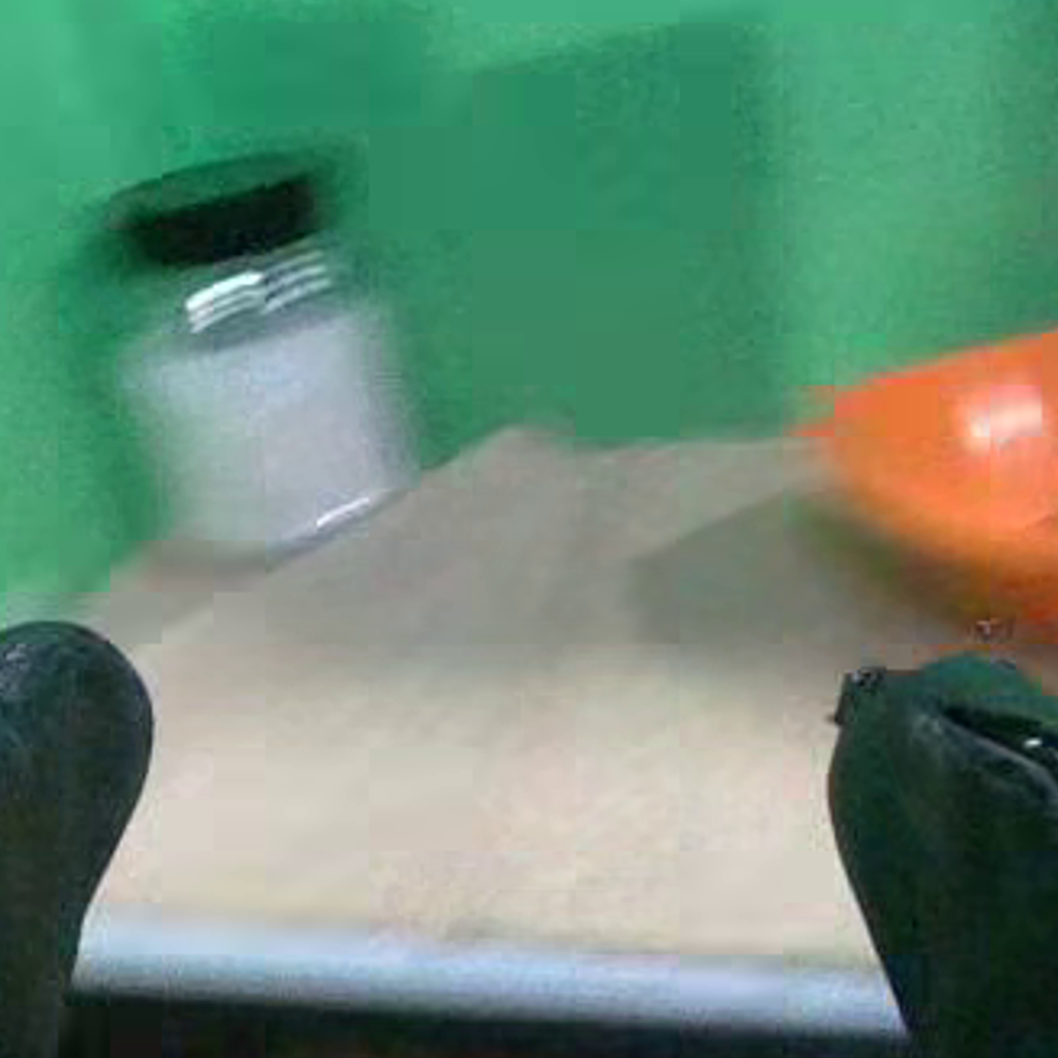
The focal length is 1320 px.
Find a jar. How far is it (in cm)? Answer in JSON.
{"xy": [257, 367], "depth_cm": 52.1}
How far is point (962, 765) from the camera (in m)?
0.082
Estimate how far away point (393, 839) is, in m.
0.379
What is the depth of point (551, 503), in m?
0.548
